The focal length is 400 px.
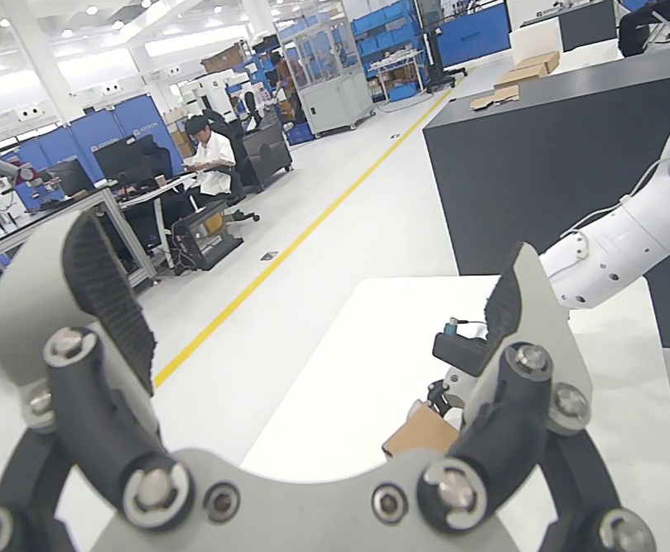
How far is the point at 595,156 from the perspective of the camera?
109.2 cm

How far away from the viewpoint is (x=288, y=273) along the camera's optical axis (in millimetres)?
2632

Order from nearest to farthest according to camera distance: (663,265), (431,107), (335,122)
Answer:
(663,265) < (431,107) < (335,122)

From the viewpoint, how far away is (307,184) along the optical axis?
4.11m

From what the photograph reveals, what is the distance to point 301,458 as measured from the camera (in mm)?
671

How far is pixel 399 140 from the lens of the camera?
432.0 cm

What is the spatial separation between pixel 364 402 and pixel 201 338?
5.911ft

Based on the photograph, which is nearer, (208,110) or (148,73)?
(208,110)

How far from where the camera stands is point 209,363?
2.10 m

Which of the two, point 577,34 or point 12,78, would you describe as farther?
point 12,78

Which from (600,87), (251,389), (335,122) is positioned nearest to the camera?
(600,87)

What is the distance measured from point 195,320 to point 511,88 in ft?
6.96

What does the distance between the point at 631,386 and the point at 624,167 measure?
0.77 metres

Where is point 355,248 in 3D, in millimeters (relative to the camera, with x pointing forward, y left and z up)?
(2621, -136, 181)

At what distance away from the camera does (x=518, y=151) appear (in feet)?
3.85

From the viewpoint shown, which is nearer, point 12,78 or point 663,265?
point 663,265

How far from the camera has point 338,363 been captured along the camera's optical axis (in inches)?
32.34

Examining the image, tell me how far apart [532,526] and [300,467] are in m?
0.33

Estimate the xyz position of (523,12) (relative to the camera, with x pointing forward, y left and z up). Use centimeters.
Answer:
(448.1, -231.6, 319.1)

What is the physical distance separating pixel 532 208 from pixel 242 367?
1461mm

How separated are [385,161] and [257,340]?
98.29 inches

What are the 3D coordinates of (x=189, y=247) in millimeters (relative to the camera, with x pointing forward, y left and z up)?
(3068, 1152, 225)

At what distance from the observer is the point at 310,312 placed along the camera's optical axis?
86.11 inches
